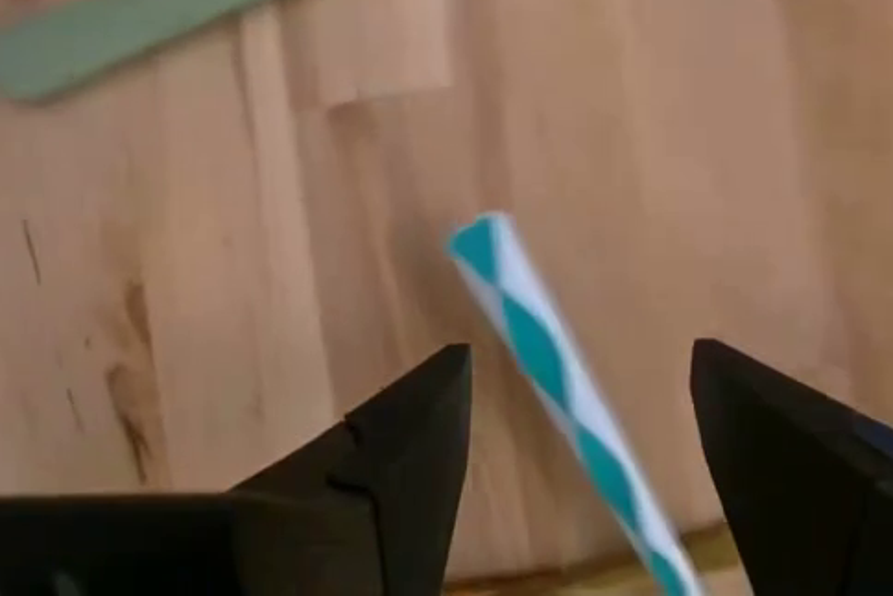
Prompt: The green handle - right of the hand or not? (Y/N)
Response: N

